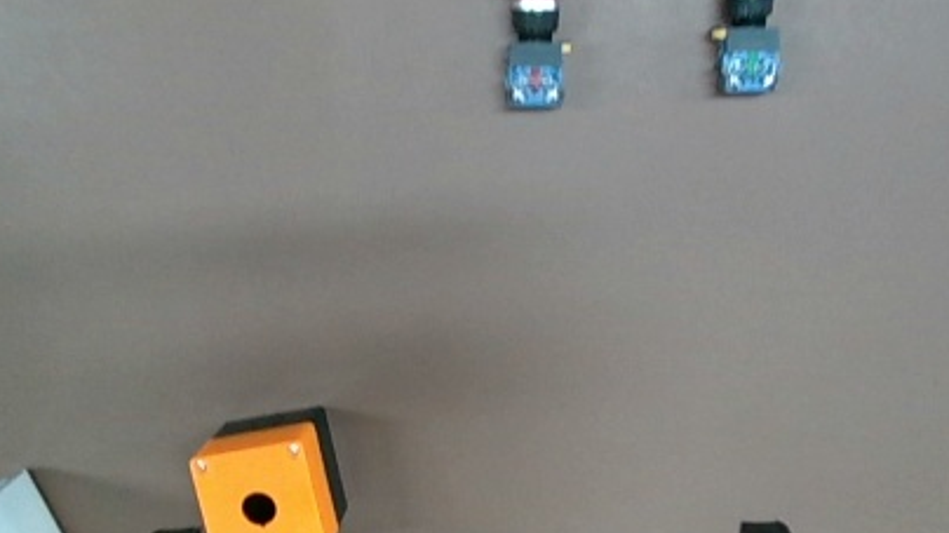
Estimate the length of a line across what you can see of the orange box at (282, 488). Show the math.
Actual size ≈ 8.5 cm
Edges: (201, 507), (338, 476)
Size in pixels = √((338 − 201)² + (507 − 476)²) = 140 px
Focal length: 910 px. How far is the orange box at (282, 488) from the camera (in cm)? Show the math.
Depth = focal length × actual size ÷ size in pixels = 910 × 8.5 ÷ 140 = 55.2 cm
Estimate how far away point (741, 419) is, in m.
0.61
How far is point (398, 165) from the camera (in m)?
0.59
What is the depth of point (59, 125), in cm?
58.6
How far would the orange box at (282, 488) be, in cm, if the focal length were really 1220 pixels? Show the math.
Depth = focal length × actual size ÷ size in pixels = 1220 × 8.5 ÷ 140 = 74.1 cm
